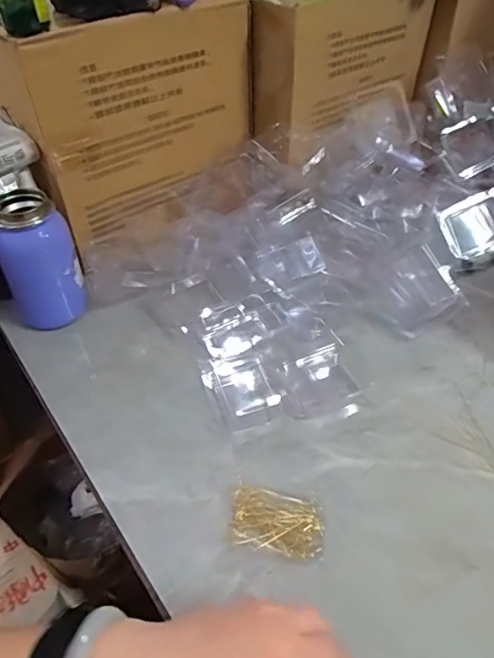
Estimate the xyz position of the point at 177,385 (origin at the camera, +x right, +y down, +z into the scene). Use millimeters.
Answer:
(-72, 58, 515)

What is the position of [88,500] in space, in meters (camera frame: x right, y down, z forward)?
(-0.233, 0.252, 0.741)

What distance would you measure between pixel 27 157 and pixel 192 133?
203 millimetres

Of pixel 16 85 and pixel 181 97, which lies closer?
pixel 16 85

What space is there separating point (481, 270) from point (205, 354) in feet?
1.202

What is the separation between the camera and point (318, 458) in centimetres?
44.6

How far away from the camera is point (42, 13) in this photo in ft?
1.550

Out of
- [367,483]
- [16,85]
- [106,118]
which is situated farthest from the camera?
[106,118]

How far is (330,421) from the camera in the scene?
0.477 meters

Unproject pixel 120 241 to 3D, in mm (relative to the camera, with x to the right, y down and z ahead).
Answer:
(-159, -111, 624)

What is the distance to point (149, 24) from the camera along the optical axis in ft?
1.713

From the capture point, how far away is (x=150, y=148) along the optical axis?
602 millimetres

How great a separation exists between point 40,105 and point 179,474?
0.390 meters

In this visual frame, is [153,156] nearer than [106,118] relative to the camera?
No

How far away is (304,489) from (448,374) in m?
0.207

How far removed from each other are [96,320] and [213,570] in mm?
315

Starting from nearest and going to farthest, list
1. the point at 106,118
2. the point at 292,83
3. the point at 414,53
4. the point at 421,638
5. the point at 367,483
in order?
1. the point at 421,638
2. the point at 367,483
3. the point at 106,118
4. the point at 292,83
5. the point at 414,53

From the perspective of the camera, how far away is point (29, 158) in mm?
538

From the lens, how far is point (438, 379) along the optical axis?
1.678ft

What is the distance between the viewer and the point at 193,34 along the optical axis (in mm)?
553

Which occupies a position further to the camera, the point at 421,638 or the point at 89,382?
the point at 89,382

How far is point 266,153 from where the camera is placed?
0.647 metres

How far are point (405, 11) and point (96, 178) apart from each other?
47.8cm
